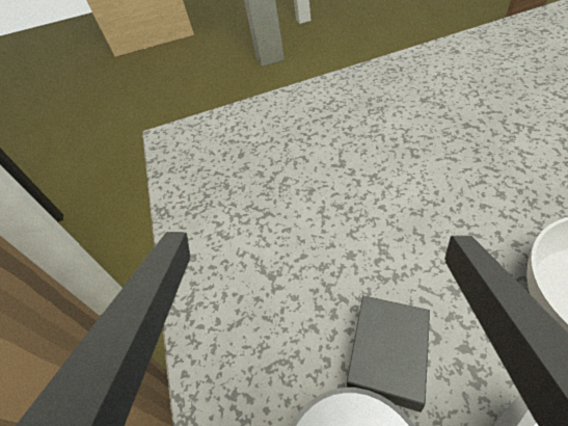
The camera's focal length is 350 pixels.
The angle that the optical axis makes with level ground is 50 deg.
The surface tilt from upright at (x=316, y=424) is 90 deg.
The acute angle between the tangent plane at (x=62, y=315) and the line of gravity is 0 deg.
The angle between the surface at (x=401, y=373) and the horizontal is 0 deg.
